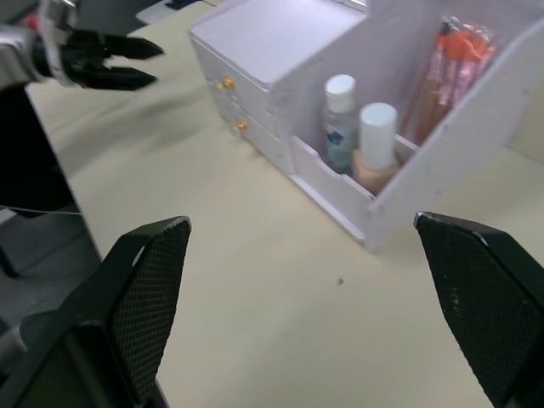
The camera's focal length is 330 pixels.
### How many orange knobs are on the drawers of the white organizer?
Two knobs

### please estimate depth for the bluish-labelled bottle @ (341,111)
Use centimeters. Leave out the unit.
26.4

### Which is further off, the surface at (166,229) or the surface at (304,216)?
surface at (304,216)

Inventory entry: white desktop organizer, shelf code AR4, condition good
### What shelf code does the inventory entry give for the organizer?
The shelf code is AR4.

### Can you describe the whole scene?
A white organizer with small drawers and an open compartment stands on a pale table, holding white-capped bottles and a clear packet of brush-like items. Two dark gripper fingers reach in from the lower corners, and another black robotic gripper is visible at the upper left. A dark grey floor can be seen beyond the table's edge.

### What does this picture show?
It shows a white desktop organizer holding small cosmetic-style bottles on a pale tabletop, with black gripper fingers in the foreground.

